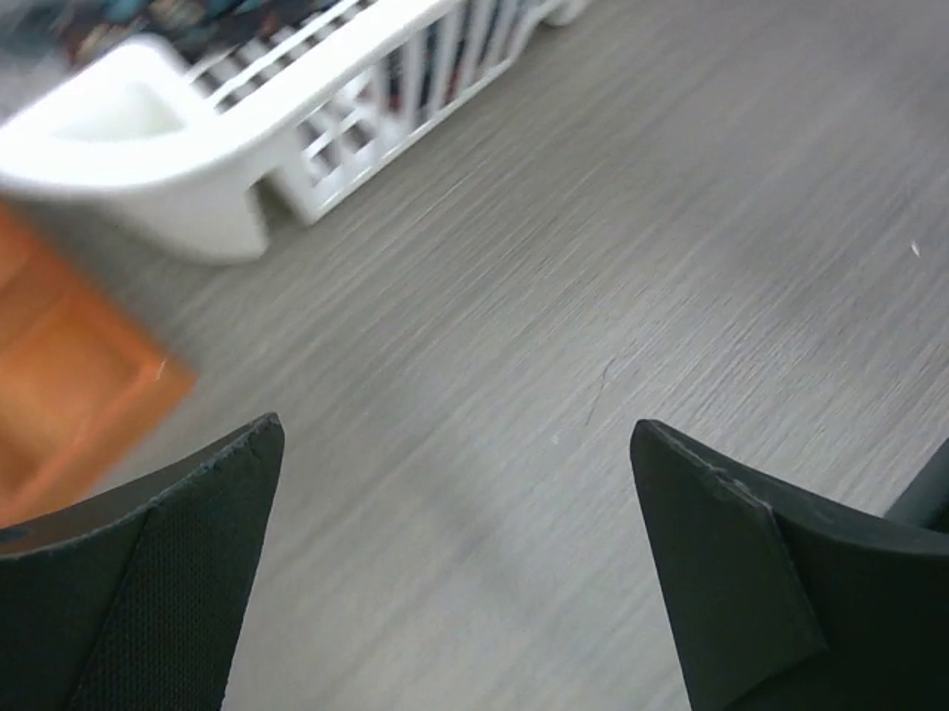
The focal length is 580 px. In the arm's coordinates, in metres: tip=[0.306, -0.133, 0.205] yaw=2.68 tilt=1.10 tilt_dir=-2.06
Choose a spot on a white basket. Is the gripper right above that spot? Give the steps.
White basket: at (134, 148)
Going straight down, the gripper lands at: (446, 462)
Offset right in the picture ≈ -0.117 m
Offset up in the picture ≈ 0.105 m
Picture right, in the arm's axes = (cos(yaw), sin(yaw)) = (cos(2.68), sin(2.68)) = (-0.895, 0.445)
Picture up, in the arm's axes = (-sin(yaw), cos(yaw)) = (-0.445, -0.895)
Move = offset right * picture right + offset up * picture up = -0.117 * (-0.895, 0.445) + 0.105 * (-0.445, -0.895) = (0.058, -0.146) m
Target = tip + move = (0.306, -0.133) + (0.058, -0.146) = (0.364, -0.279) m
Distance to move = sqrt(0.058^2 + (-0.146)^2) = 0.157 m
Lined up (within 0.02 m)? 0.157 >= 0.02, so no
